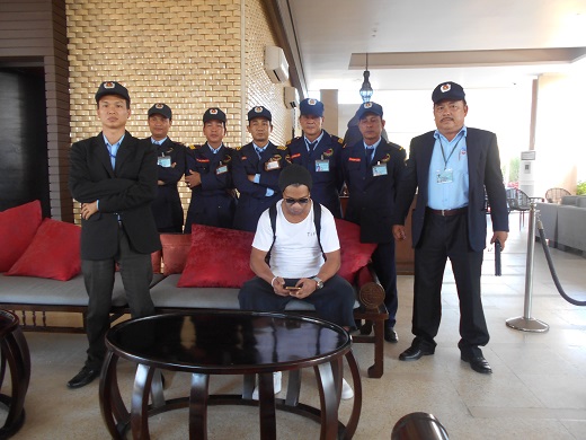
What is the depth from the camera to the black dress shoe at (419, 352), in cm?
288.3
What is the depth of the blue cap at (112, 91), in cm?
235.5
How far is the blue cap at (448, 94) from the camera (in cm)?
264.9
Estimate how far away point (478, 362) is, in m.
2.661
